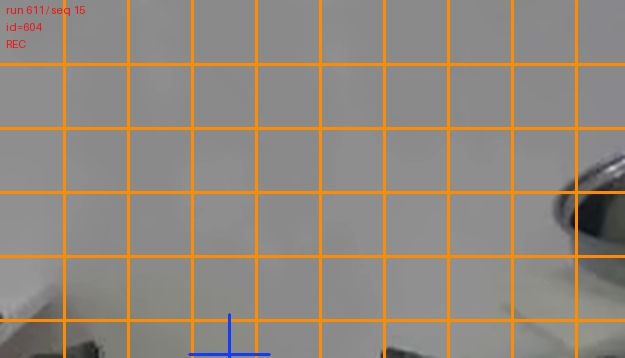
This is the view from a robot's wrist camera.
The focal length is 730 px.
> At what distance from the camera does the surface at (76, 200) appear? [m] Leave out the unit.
0.742
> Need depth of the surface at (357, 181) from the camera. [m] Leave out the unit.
0.719
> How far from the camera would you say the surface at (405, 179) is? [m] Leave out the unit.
0.715
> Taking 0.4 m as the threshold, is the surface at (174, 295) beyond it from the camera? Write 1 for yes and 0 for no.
1
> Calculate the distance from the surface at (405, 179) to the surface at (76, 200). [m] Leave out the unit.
0.339
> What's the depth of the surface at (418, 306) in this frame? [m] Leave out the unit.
0.722
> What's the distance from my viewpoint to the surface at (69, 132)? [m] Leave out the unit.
0.737
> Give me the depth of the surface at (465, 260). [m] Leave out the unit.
0.717
